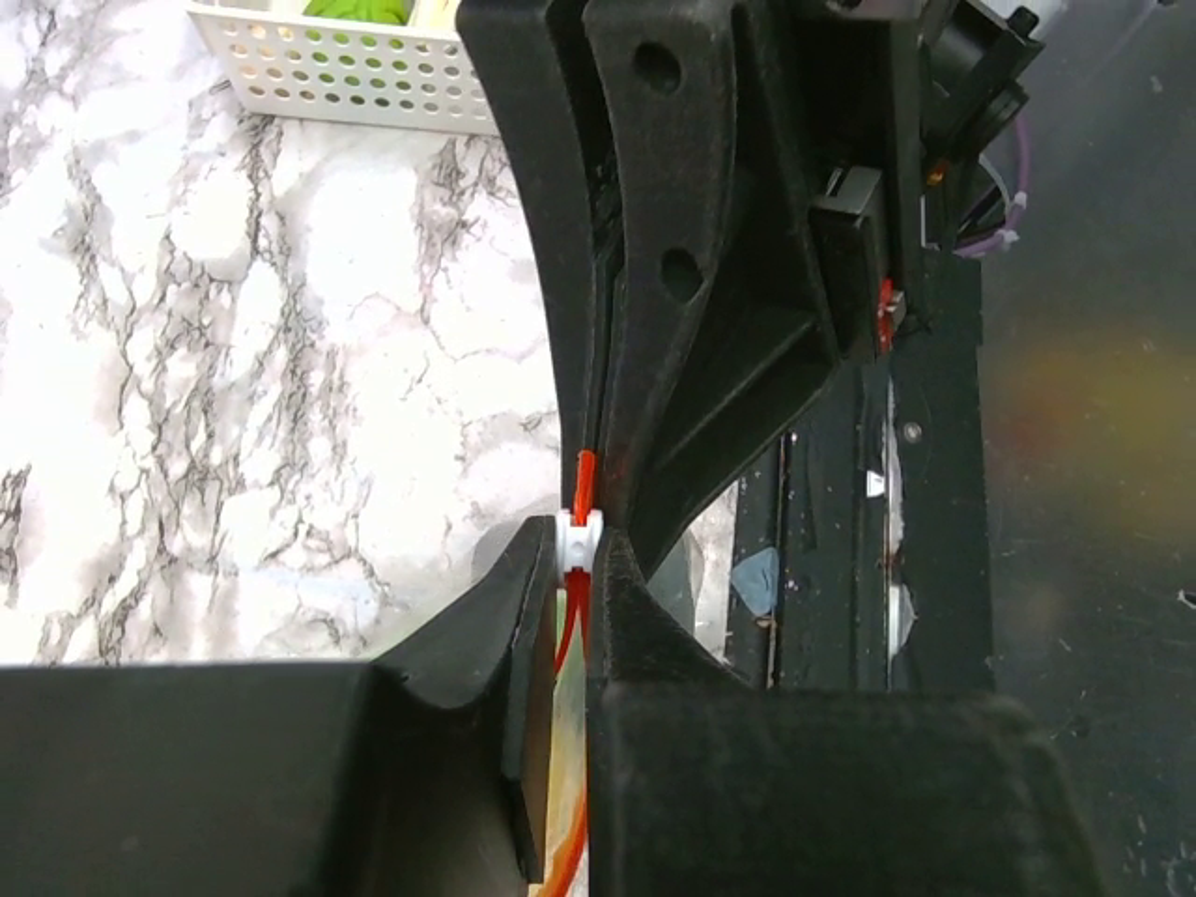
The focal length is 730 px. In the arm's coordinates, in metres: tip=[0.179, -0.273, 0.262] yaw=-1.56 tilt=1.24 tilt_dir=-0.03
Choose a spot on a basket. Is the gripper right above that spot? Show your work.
Basket: at (393, 75)
Going straight down, the gripper lands at: (541, 660)
Error right in the picture ≈ -0.097 m
Error up in the picture ≈ 0.323 m
Picture right, in the arm's axes = (cos(yaw), sin(yaw)) = (cos(-1.56), sin(-1.56)) = (0.011, -1.000)
Picture up, in the arm's axes = (-sin(yaw), cos(yaw)) = (1.000, 0.011)
Move = error right × picture right + error up × picture up = -0.097 × (0.011, -1.000) + 0.323 × (1.000, 0.011) = (0.322, 0.101) m
New position = tip + move = (0.179, -0.273) + (0.322, 0.101) = (0.501, -0.172) m
Length of the move = √(0.322² + 0.101²) = 0.337 m
Lined up (within 0.02 m)? 0.337 ≥ 0.02, so no
